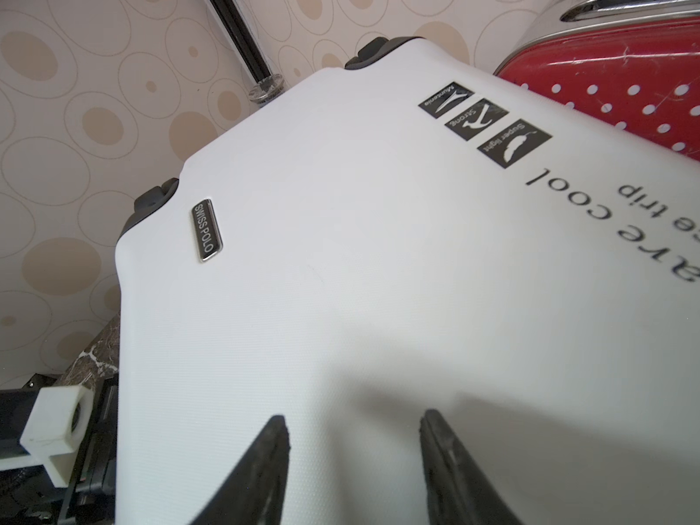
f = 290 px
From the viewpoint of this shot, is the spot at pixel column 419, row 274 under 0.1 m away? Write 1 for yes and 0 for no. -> 0
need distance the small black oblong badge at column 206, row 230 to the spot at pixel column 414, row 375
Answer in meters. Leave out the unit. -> 0.165
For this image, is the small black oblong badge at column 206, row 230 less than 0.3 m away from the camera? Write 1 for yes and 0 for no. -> 1
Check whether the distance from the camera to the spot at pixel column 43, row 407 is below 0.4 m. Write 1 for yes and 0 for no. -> 1
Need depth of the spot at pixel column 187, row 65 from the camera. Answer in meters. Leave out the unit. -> 0.599
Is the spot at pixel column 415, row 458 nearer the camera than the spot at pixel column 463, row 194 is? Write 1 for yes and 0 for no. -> 1
